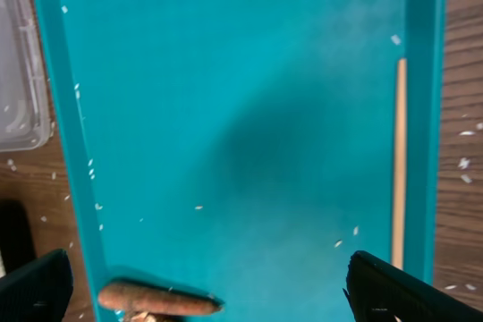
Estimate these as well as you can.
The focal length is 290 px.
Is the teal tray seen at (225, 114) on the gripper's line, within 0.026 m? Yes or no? yes
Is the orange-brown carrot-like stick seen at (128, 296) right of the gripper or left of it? Easy: left.
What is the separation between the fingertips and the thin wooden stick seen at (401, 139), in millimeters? The gap is 175 mm.
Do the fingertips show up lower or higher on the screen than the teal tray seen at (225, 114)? In the 2D image, the fingertips appear lower than the teal tray seen at (225, 114).
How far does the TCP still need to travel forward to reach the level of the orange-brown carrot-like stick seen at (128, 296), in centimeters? Estimated 12.9 cm.
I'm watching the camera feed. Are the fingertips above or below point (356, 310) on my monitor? In the image, the fingertips are above point (356, 310).
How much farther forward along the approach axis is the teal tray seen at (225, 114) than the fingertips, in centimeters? 15.8 cm.
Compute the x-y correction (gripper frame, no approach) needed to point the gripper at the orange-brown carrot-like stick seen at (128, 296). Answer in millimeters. It's 79 mm to the left and 167 mm down.
